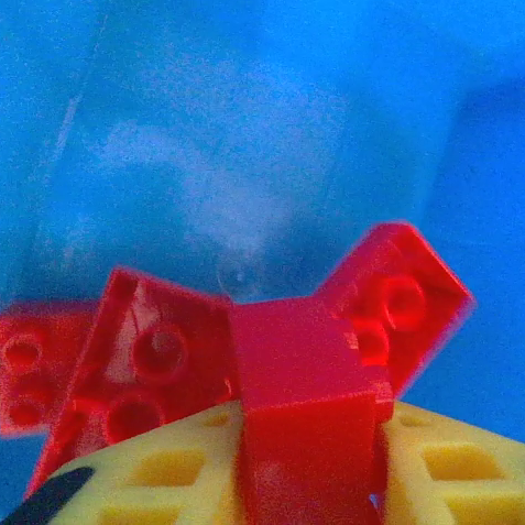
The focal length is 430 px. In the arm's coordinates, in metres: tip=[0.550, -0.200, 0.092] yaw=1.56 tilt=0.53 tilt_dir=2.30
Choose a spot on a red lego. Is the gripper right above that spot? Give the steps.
Red lego: at (37, 337)
Where the gripper would land: (311, 423)
Gap right in the image ≈ -0.059 m
Gap up in the image ≈ 0.013 m
Image right, in the arm's axes = (cos(yaw), sin(yaw)) = (cos(1.56), sin(1.56)) = (0.011, 1.000)
Image up, in the arm's axes = (-sin(yaw), cos(yaw)) = (-1.000, 0.011)
Move = gap right · image right + gap up · image up = -0.059 · (0.011, 1.000) + 0.013 · (-1.000, 0.011) = (-0.014, -0.059) m
New position = tip + move = (0.550, -0.200) + (-0.014, -0.059) = (0.536, -0.259) m
Length of the move = √((-0.014)² + (-0.059)²) = 0.061 m
Lined up (within 0.02 m)? 0.061 ≥ 0.02, so no
